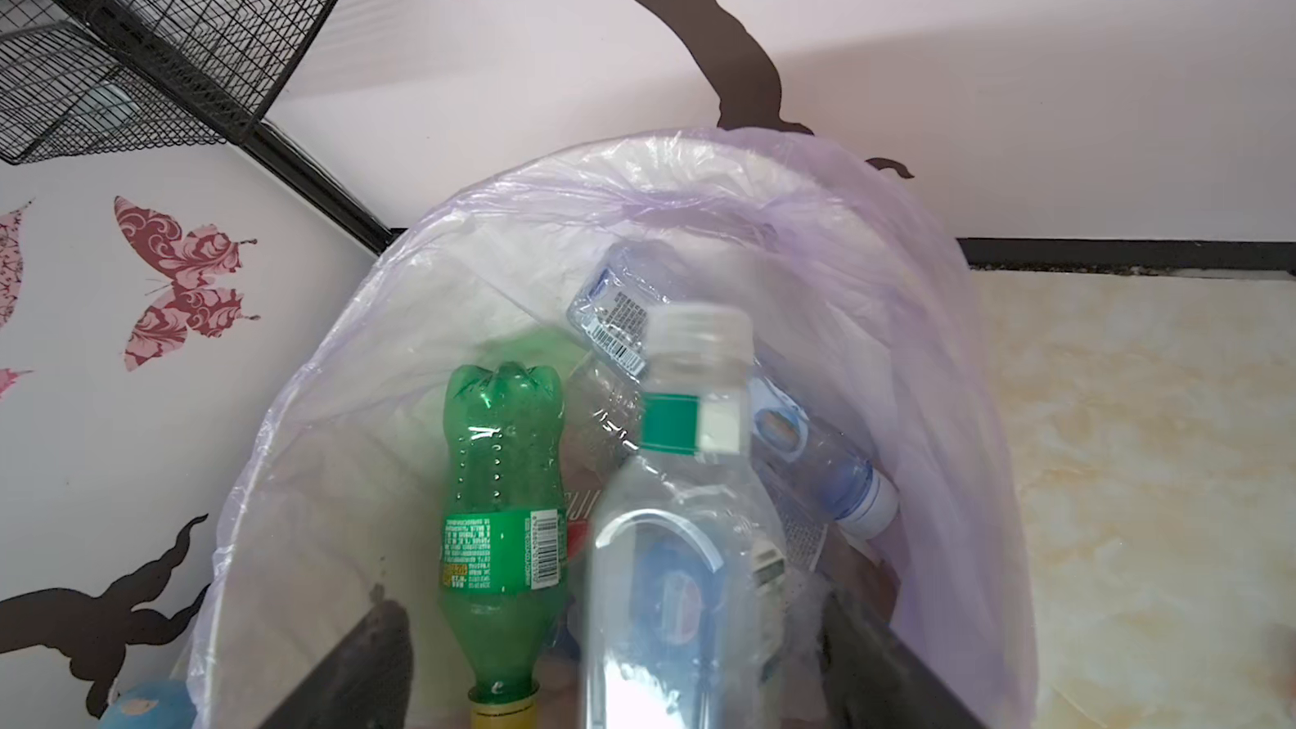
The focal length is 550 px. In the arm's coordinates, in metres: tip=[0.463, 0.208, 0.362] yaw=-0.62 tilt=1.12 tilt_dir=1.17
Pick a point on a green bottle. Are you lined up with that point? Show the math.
Green bottle: at (501, 580)
Where the gripper would land if lowered straight down: (836, 706)
Error right in the picture ~ -0.119 m
Error up in the picture ~ 0.039 m
Picture right, in the arm's axes = (cos(yaw), sin(yaw)) = (cos(-0.62), sin(-0.62)) = (0.814, -0.581)
Picture up, in the arm's axes = (-sin(yaw), cos(yaw)) = (0.581, 0.814)
Move = error right * picture right + error up * picture up = -0.119 * (0.814, -0.581) + 0.039 * (0.581, 0.814) = (-0.074, 0.101) m
Goal = tip + move = (0.463, 0.208) + (-0.074, 0.101) = (0.389, 0.309) m
Length of the move = sqrt((-0.074)**2 + 0.101**2) = 0.125 m
Lined up (within 0.02 m)? 0.125 >= 0.02, so no
